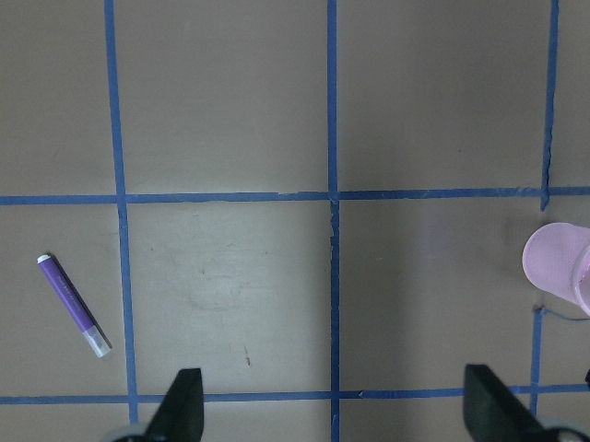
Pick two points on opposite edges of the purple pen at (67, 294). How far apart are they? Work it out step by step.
Actual size ~ 13.4 cm
Endpoints: (42, 255), (106, 354)
Size in the image = sqrt((106 - 42)**2 + (354 - 255)**2) = 118 px
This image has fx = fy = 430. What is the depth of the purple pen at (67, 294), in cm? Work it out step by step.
Distance = focal length * actual size / size in the image = 430 * 13.4 / 118 = 48.8 cm
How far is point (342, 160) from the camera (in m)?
0.480
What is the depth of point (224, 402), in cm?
51.2
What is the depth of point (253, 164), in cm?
48.0
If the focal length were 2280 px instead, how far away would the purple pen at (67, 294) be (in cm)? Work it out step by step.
Distance = focal length * actual size / size in the image = 2280 * 13.4 / 118 = 258.9 cm
